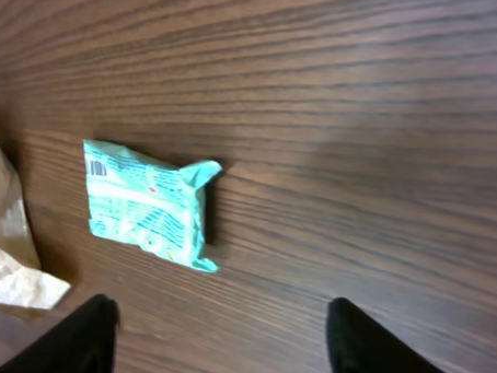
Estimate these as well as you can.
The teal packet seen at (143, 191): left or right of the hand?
left
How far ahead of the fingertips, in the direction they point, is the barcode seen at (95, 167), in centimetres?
16.1
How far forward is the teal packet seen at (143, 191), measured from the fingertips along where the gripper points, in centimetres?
13.7
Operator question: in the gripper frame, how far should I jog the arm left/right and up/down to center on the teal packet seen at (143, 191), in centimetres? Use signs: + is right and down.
-5.7, 3.0
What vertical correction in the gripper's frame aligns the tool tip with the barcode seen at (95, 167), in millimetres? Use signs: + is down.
23
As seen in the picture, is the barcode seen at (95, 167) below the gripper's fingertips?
no
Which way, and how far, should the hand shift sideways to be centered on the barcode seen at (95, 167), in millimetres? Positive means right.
-96
